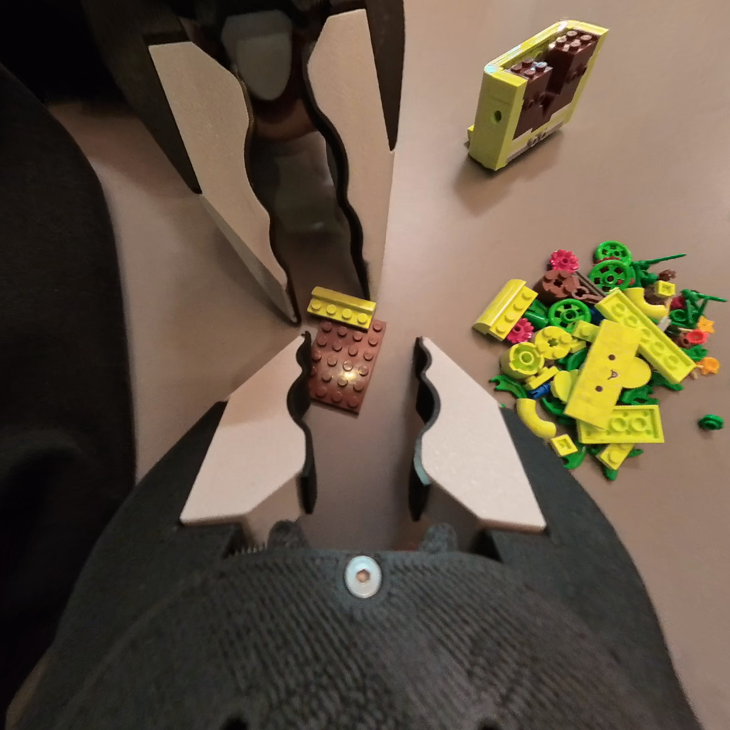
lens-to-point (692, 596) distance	12.8 centimeters
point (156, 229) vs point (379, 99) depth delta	5.8 centimeters
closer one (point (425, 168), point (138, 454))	point (138, 454)
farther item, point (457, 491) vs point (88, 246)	point (88, 246)
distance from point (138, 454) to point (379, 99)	18.0 centimeters
